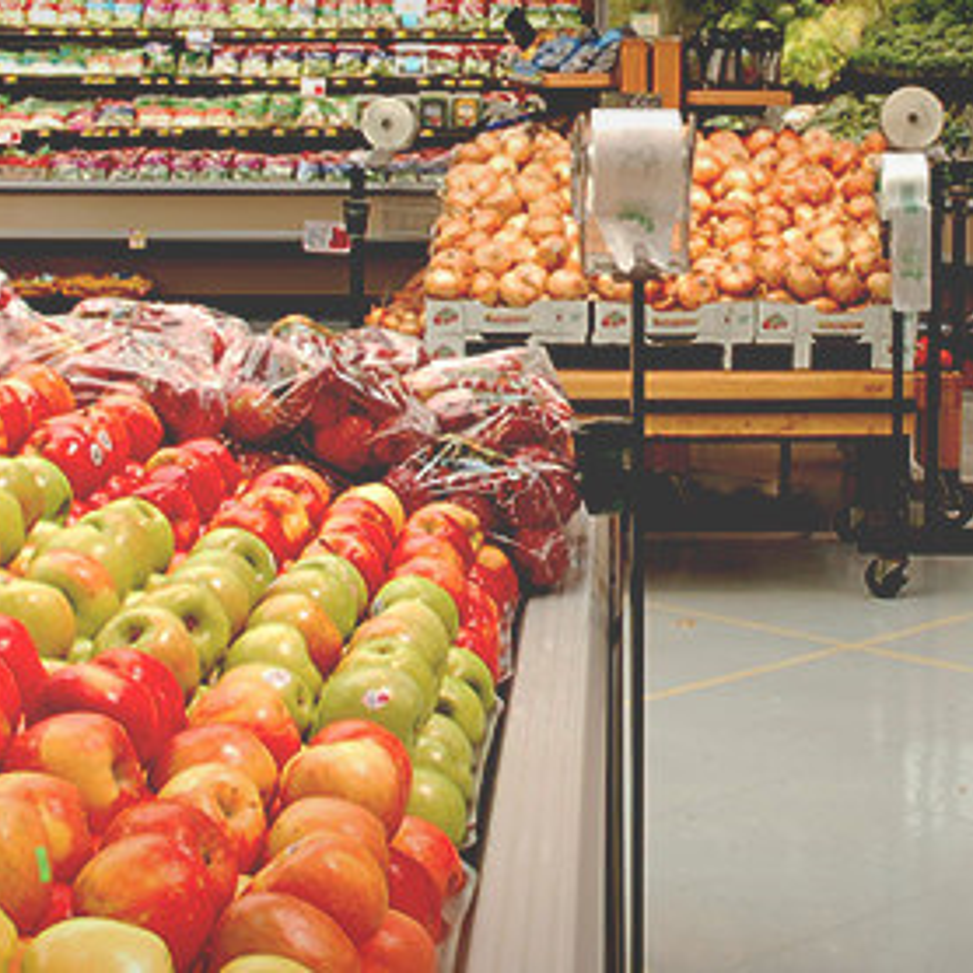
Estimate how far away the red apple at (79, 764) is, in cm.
202.9
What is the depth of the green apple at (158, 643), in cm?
243.8
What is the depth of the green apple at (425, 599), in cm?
287.4
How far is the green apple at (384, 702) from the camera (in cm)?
238.5
